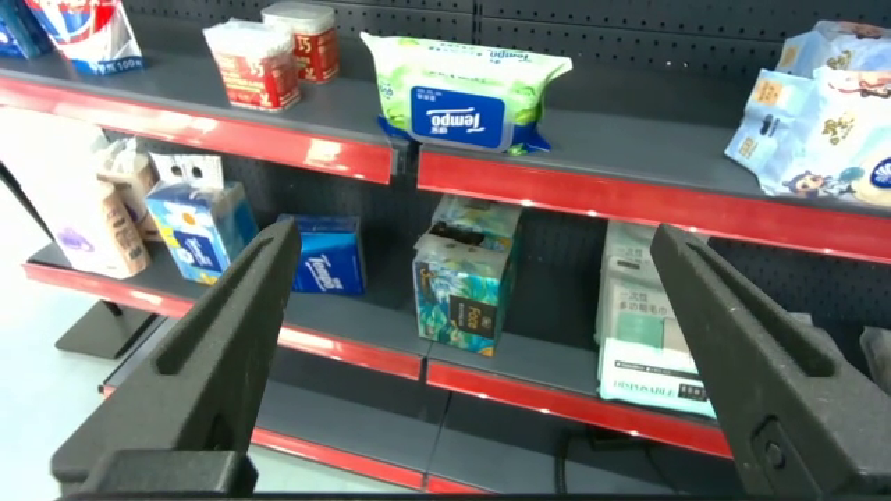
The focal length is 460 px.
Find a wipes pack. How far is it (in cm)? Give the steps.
Position in the image: (467, 91)
Edge pixels: (454, 146), (467, 44)
Size in pixels = √((467 − 454)² + (146 − 44)²) = 103 px
True size ≈ 9.8 cm
Depth = focal length × true size ÷ size in pixels = 460 × 9.8 ÷ 103 = 43.8 cm
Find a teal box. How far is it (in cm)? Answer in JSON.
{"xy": [467, 272], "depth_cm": 64.8}
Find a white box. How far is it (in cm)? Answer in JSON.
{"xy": [648, 334], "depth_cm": 71.0}
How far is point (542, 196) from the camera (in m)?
0.477
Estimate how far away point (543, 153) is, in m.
0.488
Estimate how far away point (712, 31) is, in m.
0.604
